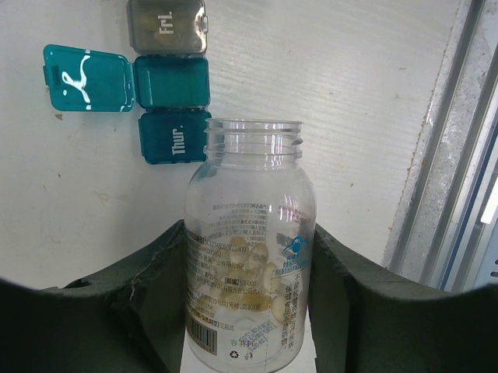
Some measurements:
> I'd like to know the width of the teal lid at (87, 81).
28 mm
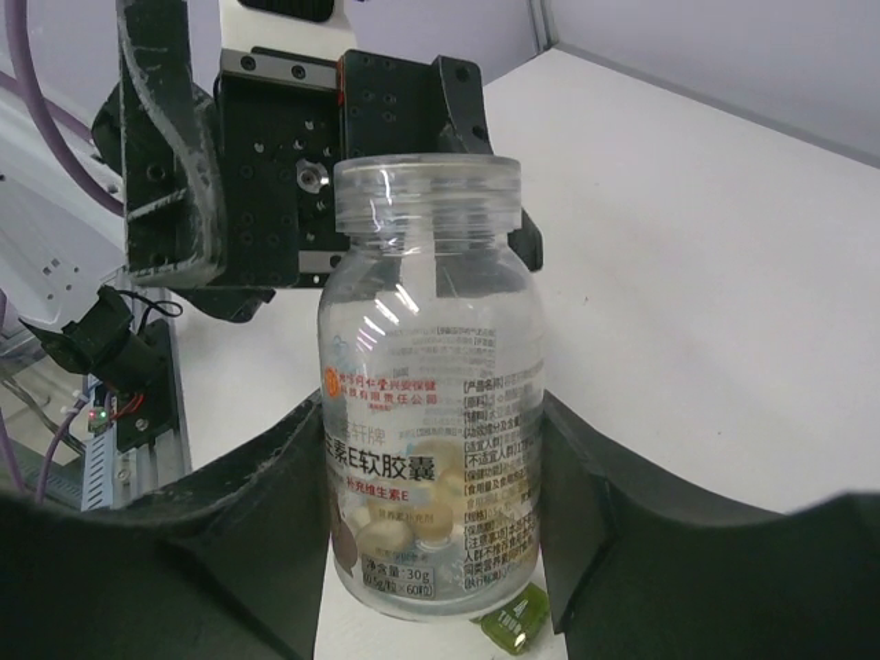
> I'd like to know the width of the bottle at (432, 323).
45 mm
